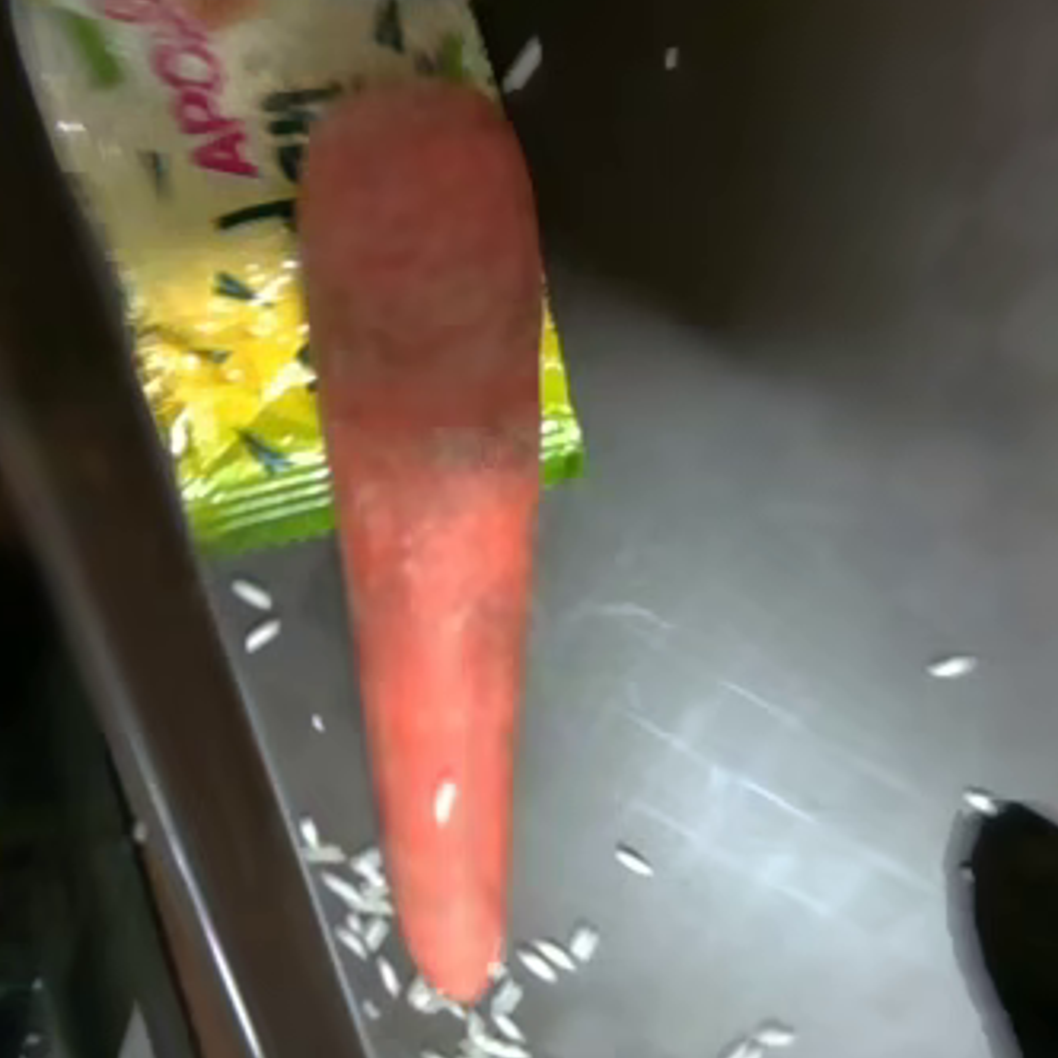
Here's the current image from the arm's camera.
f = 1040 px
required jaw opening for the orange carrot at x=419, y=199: 24 mm.
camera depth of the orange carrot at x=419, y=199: 111 mm.
